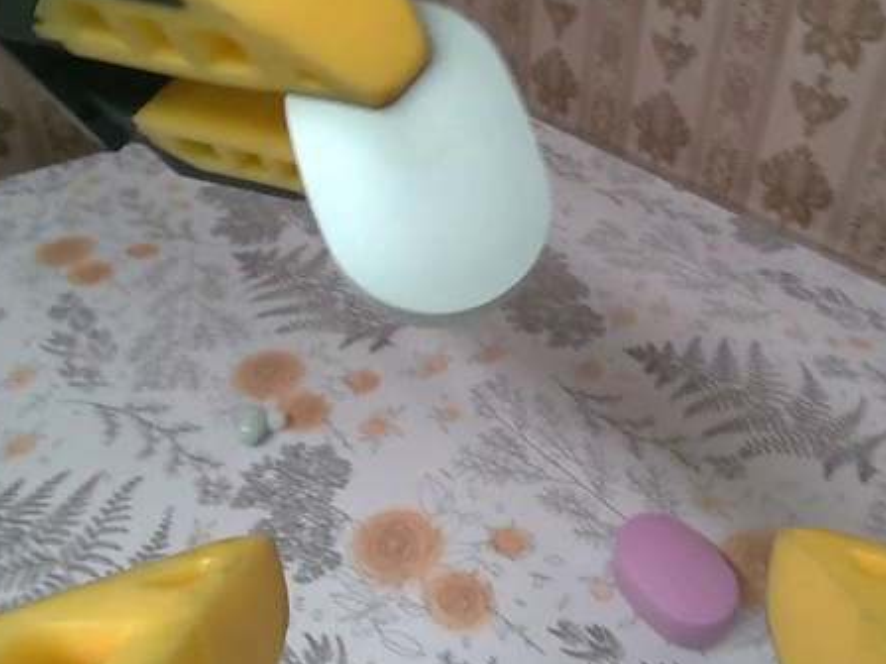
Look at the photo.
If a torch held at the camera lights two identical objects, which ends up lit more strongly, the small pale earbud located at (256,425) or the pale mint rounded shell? The pale mint rounded shell
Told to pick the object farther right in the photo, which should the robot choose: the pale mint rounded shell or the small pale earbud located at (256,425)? The pale mint rounded shell
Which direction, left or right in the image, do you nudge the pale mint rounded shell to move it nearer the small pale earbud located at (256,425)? Left
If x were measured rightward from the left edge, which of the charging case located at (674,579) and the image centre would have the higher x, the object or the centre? The object
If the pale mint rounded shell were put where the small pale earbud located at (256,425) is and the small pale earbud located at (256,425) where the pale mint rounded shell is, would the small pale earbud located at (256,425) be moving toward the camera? Yes
